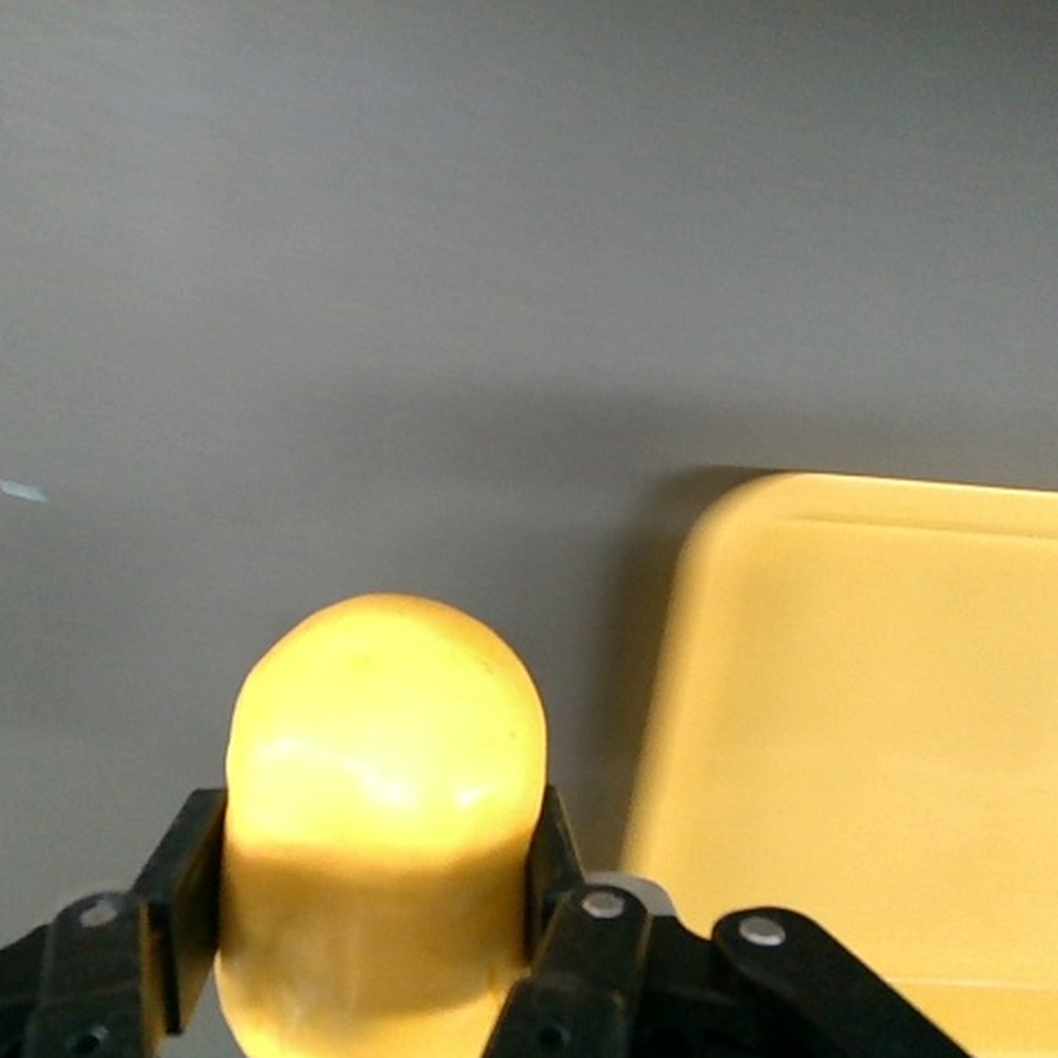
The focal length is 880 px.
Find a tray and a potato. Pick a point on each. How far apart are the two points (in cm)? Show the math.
Tray: pixel (921, 759), depth ≈ 35.2 cm
Potato: pixel (386, 779), depth ≈ 13.5 cm
Difference in the image plane ≈ 21.2 cm
Depth difference = 35.2 − 13.5 = 21.7 cm
Straight-line distance = √(difference in the image plane² + depth difference²) = √(21.2² + 21.7²) = 30.3 cm
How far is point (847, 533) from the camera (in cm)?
32.1
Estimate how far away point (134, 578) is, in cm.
32.3
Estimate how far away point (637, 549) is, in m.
0.327
